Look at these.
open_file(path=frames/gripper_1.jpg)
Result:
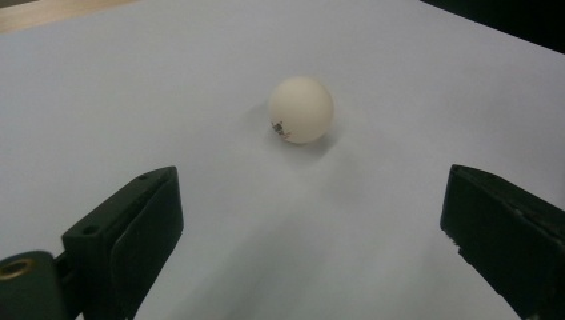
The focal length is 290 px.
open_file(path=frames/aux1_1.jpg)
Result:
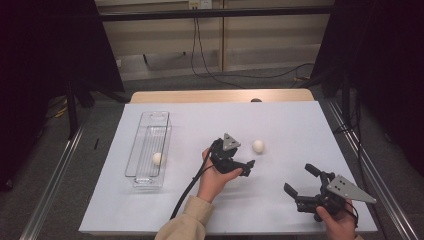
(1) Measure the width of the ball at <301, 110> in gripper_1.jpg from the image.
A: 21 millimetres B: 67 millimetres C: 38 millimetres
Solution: C: 38 millimetres
